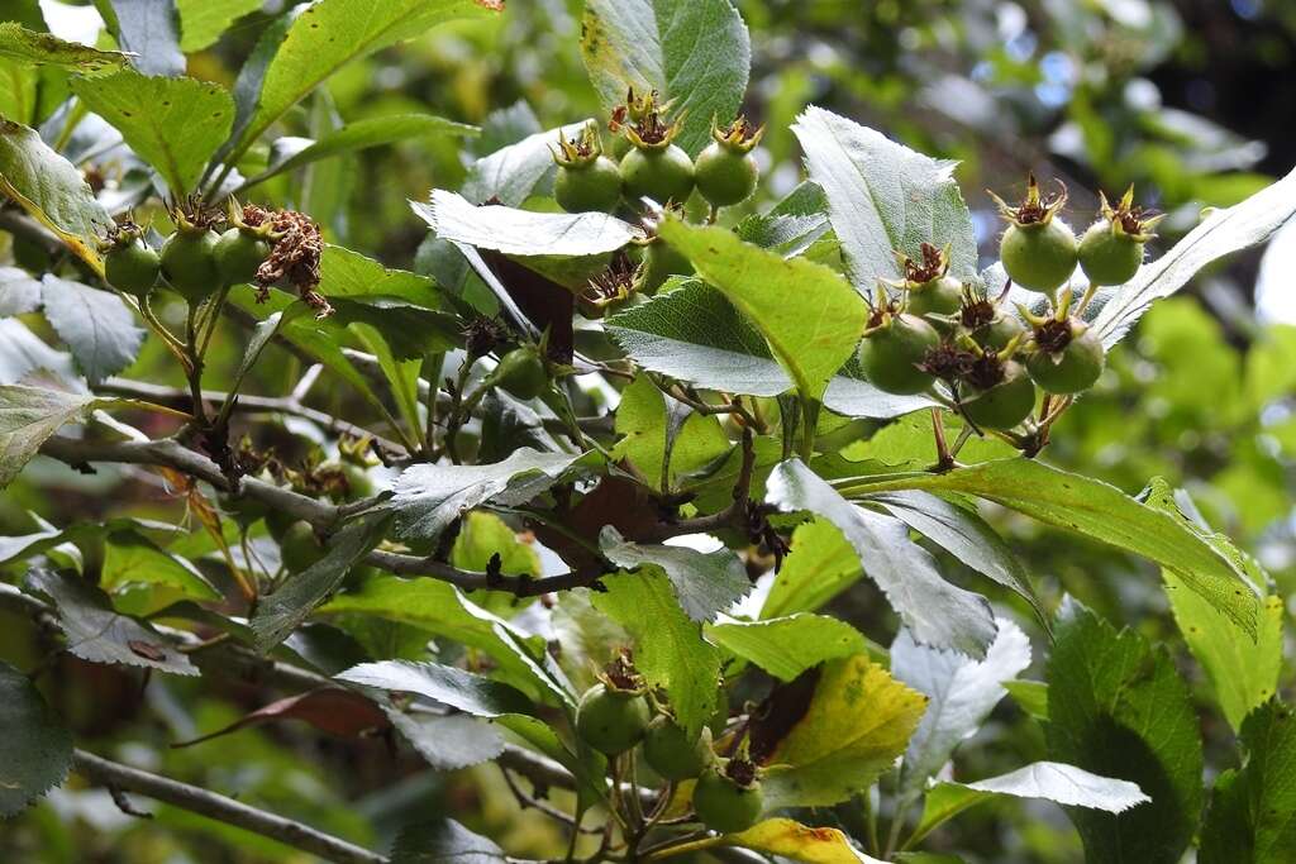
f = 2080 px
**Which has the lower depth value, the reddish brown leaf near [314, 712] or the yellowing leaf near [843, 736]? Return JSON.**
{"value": "yellowing leaf"}

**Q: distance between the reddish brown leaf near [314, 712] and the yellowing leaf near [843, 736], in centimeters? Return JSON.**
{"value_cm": 13.1}

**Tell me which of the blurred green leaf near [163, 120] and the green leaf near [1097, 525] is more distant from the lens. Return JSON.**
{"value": "blurred green leaf"}

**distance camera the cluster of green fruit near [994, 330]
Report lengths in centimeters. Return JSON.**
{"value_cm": 34.9}

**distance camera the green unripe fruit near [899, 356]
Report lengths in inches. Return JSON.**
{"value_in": 13.3}

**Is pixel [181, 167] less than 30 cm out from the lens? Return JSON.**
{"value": false}

